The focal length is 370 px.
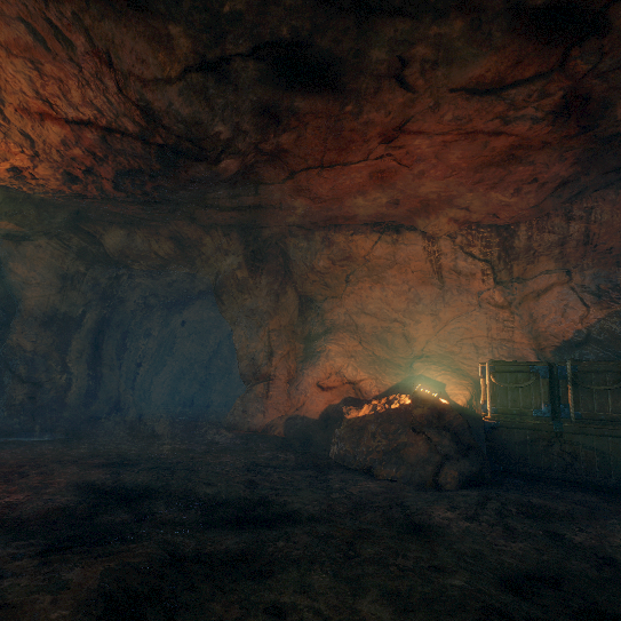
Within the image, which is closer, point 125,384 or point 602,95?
point 602,95

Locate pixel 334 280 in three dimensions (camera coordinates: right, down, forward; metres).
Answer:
(0.62, -0.77, 9.89)

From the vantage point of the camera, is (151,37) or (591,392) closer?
(151,37)

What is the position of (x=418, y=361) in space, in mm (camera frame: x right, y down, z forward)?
(2848, 1395, 9786)

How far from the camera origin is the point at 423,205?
8.10m

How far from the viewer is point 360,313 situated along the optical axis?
34.0ft

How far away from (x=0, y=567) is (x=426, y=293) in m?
9.44

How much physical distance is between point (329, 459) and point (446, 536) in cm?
334

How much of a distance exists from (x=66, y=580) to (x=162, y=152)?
4927 mm

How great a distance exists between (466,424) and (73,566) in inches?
213

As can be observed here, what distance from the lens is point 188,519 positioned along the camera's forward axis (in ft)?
12.3

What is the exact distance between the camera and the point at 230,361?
18.3 m

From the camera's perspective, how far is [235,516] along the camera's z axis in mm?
3911

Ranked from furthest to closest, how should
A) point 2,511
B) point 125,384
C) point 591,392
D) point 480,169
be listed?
point 125,384
point 480,169
point 591,392
point 2,511

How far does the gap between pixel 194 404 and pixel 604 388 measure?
635 inches

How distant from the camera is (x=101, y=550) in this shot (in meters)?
2.88

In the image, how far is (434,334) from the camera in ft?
33.0

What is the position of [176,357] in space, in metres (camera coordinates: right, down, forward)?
(-6.74, 2.38, 18.05)

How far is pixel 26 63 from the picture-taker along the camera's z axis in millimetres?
4395

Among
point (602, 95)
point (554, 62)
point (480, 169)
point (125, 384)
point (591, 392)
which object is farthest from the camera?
point (125, 384)

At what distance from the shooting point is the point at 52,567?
250cm

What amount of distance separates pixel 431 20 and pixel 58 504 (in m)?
6.58

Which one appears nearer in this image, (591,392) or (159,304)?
(591,392)
